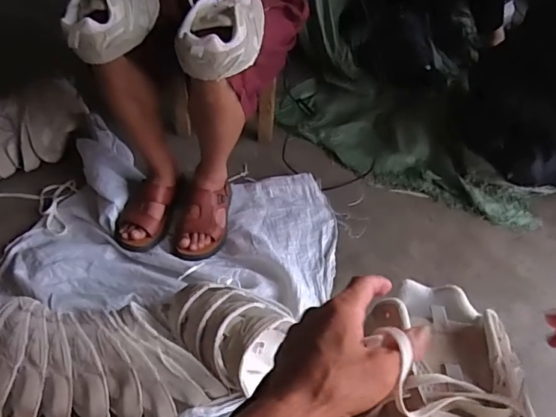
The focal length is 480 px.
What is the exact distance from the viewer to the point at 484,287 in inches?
50.54

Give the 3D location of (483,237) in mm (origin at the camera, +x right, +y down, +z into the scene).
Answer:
(585, 84, 1385)

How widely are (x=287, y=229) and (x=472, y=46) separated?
1386 mm

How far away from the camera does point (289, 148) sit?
161.4cm

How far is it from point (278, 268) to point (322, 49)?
1.076 m

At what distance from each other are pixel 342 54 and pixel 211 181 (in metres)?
0.928

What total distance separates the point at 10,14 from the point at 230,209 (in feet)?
5.406

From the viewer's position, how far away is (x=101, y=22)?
35.65 inches

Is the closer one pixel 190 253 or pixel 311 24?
pixel 190 253

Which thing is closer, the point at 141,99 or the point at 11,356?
the point at 11,356

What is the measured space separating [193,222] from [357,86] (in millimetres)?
946

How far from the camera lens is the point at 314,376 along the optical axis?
27.8cm

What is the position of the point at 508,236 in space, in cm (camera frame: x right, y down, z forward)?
(65.8, 8.0, 139.2)

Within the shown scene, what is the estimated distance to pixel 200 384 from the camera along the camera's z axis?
0.928 meters

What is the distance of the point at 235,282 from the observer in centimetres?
112.5

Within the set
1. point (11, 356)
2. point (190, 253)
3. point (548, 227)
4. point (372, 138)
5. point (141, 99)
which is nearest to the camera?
point (11, 356)

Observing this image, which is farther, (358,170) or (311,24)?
(311,24)

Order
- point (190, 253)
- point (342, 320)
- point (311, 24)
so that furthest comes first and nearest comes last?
point (311, 24)
point (190, 253)
point (342, 320)

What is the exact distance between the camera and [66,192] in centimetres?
149.8

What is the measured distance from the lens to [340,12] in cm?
199.8

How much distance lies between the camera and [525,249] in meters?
1.368

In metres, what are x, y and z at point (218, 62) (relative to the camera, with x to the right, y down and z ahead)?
(-0.107, -0.263, 0.879)

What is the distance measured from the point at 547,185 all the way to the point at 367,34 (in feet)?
3.488
